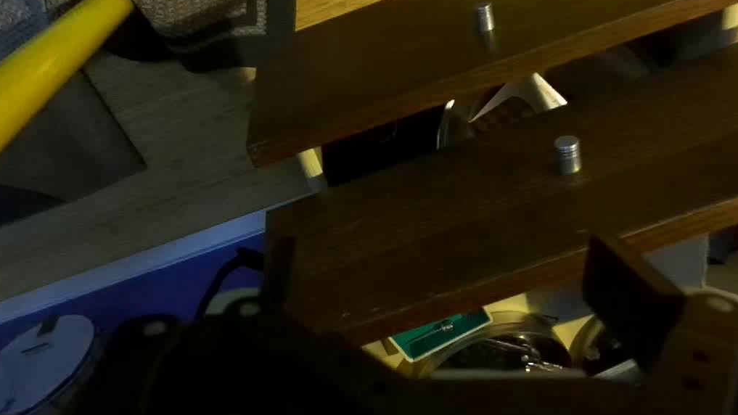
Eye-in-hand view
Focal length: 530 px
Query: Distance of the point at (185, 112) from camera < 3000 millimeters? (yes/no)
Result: yes
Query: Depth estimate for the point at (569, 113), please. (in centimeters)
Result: 34.2 centimeters
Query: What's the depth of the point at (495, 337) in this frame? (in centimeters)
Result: 41.2 centimeters
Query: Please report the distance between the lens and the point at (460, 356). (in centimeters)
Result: 41.7 centimeters
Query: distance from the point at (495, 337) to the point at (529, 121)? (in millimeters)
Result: 167 millimeters
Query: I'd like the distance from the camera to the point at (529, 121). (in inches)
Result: 13.8 inches
